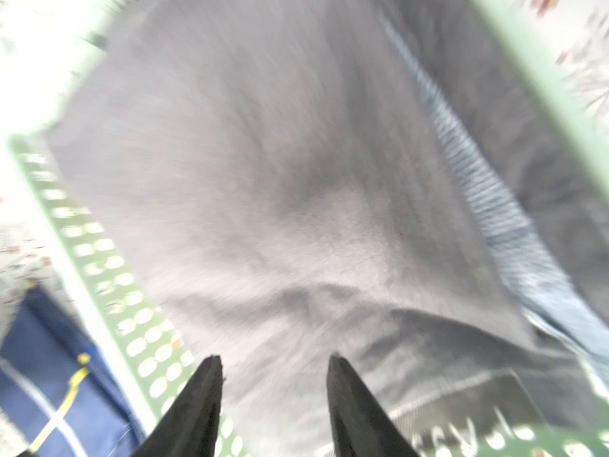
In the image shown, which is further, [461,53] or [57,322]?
[57,322]

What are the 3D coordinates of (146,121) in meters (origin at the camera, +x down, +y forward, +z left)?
(-0.053, 0.128, 0.084)

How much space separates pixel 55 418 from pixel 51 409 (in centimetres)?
1.2

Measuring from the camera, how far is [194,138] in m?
0.13

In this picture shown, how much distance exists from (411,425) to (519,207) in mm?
105

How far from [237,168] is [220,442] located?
183 mm

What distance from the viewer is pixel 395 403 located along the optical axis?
0.448ft

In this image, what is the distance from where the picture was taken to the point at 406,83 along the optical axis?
0.11 metres

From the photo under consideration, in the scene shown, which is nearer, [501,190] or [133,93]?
[501,190]

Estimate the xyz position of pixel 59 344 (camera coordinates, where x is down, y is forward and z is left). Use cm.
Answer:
(12.4, 27.0, 27.9)

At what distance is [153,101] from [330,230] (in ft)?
0.36

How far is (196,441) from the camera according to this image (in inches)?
2.63

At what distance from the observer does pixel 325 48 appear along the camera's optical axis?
11.1 cm

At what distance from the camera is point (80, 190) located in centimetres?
14.2

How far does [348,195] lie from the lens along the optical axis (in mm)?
122

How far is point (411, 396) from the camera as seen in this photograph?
0.439 ft

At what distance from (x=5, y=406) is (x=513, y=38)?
585mm

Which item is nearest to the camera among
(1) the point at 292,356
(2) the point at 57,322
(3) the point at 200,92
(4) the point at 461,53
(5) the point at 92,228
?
(4) the point at 461,53

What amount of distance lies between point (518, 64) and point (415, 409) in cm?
14.1

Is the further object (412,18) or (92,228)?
(92,228)

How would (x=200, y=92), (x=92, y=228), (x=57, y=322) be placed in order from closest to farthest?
1. (x=200, y=92)
2. (x=92, y=228)
3. (x=57, y=322)

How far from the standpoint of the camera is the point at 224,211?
0.442ft

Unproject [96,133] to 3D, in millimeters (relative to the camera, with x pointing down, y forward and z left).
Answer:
(-50, 134, 118)
